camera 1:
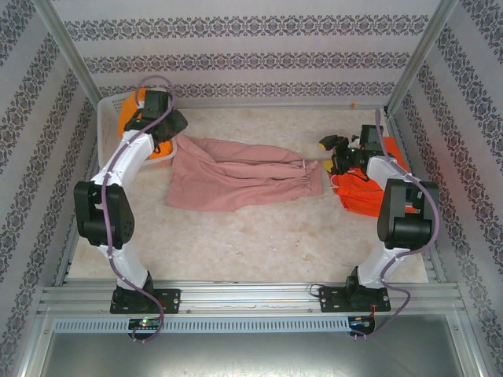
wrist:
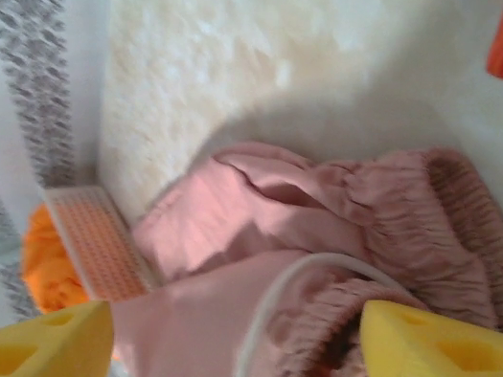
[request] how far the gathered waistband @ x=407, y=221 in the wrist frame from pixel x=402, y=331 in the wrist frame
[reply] about 3.1 in
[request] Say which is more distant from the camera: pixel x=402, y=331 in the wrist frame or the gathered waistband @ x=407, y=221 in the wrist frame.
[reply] the gathered waistband @ x=407, y=221 in the wrist frame
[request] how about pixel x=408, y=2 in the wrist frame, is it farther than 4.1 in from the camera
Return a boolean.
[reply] true
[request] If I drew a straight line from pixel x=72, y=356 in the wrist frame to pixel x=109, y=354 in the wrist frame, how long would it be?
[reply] about 0.9 in
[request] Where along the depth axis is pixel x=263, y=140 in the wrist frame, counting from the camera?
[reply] about 9.6 in
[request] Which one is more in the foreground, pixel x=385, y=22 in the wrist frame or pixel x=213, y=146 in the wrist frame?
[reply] pixel x=385, y=22 in the wrist frame
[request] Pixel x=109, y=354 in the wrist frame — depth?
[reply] about 3.6 in
